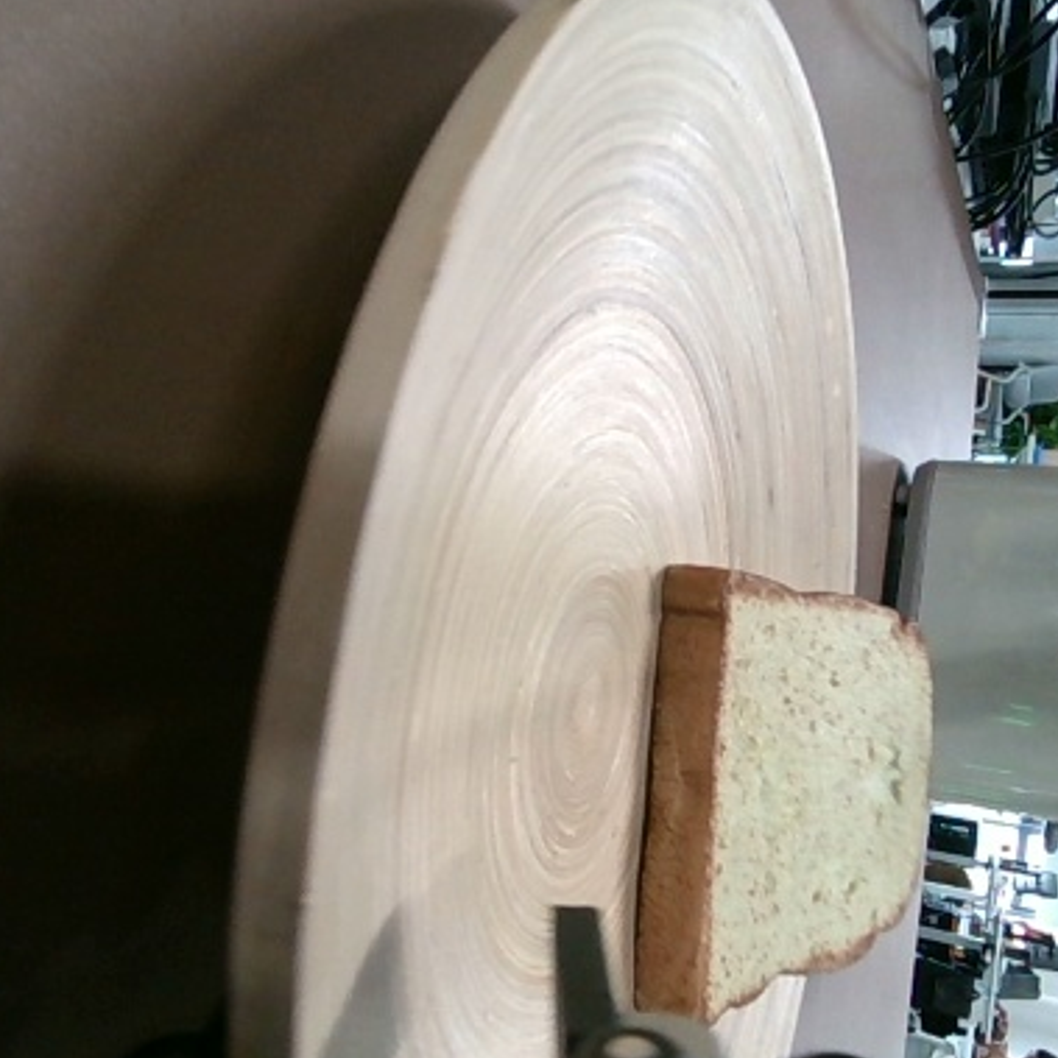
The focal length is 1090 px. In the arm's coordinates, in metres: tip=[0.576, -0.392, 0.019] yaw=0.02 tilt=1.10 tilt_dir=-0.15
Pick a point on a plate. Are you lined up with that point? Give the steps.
Plate: at (584, 436)
Spot straight below the gripper: (418, 962)
Gap right in the image ≈ 0.079 m
Gap up in the image ≈ 0.070 m
Image right, in the arm's axes = (cos(yaw), sin(yaw)) = (cos(0.02), sin(0.02)) = (1.000, 0.020)
Image up, in the arm's axes = (-sin(yaw), cos(yaw)) = (-0.020, 1.000)
Move = gap right · image right + gap up · image up = 0.079 · (1.000, 0.020) + 0.070 · (-0.020, 1.000) = (0.078, 0.072) m
New position = tip + move = (0.576, -0.392) + (0.078, 0.072) = (0.654, -0.320) m
Length of the move = √(0.078² + 0.072²) = 0.106 m
Lined up (within 0.02 m)? 0.106 ≥ 0.02, so no
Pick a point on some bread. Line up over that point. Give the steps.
Bread: at (819, 769)
Spot straight below the gripper: (418, 962)
Gap right in the image ≈ 0.168 m
Gap up in the image ≈ -0.033 m (measured parallel to the ground, though from here the point appears above the landing spot)
Image right, in the arm's axes = (cos(yaw), sin(yaw)) = (cos(0.02), sin(0.02)) = (1.000, 0.020)
Image up, in the arm's axes = (-sin(yaw), cos(yaw)) = (-0.020, 1.000)
Move = gap right · image right + gap up · image up = 0.168 · (1.000, 0.020) + (-0.033) · (-0.020, 1.000) = (0.169, -0.030) m
New position = tip + move = (0.576, -0.392) + (0.169, -0.030) = (0.745, -0.422) m
Length of the move = √(0.169² + (-0.030)²) = 0.172 m
Already lined up (within 0.02 m)? 0.172 ≥ 0.02, so no
